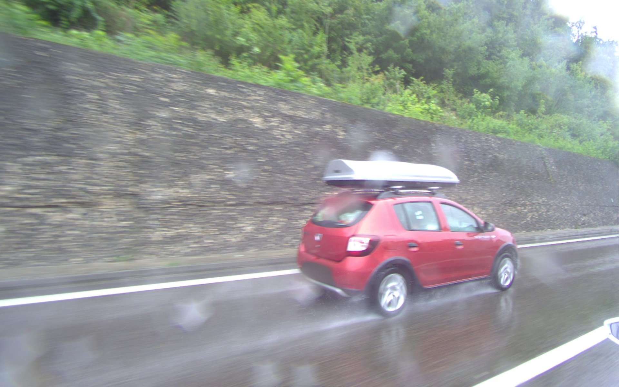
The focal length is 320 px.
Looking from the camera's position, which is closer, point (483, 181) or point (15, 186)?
point (15, 186)

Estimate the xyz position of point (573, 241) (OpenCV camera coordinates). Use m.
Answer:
(9.32, 1.55, 11.29)

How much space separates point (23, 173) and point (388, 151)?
899 cm

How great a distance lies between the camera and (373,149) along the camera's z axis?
9967mm

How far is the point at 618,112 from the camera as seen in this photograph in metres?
47.8

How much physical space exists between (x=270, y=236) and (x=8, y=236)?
5043 millimetres

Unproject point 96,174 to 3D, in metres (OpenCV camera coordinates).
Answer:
(-4.10, -0.39, 6.06)

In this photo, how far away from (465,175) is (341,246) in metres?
10.4

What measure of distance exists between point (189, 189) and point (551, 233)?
14.3 m

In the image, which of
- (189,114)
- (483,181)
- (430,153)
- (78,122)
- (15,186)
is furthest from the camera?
(483,181)

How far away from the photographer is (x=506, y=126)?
709 inches

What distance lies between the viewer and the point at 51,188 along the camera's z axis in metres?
5.67

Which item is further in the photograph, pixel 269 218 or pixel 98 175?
pixel 98 175

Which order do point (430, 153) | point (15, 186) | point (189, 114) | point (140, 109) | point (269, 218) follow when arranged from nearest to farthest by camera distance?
point (269, 218)
point (15, 186)
point (140, 109)
point (189, 114)
point (430, 153)

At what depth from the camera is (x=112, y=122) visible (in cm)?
641

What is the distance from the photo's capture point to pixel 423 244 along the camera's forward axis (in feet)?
13.8

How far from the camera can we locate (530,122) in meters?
25.1

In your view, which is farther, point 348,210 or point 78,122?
point 78,122

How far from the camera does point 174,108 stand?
7.05m

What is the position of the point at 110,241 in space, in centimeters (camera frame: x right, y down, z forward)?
(-377, 81, 593)

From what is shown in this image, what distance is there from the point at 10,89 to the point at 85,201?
2273 mm

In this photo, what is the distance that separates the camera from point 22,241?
5.28 metres

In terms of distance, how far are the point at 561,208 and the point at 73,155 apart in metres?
20.0
